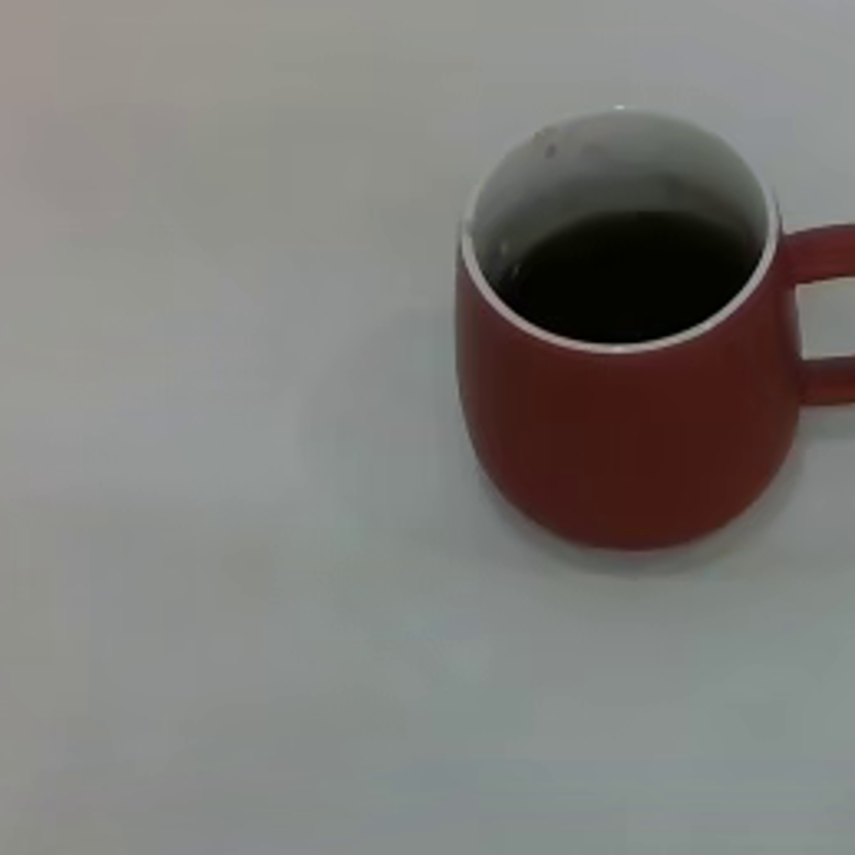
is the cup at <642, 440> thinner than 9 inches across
Yes.
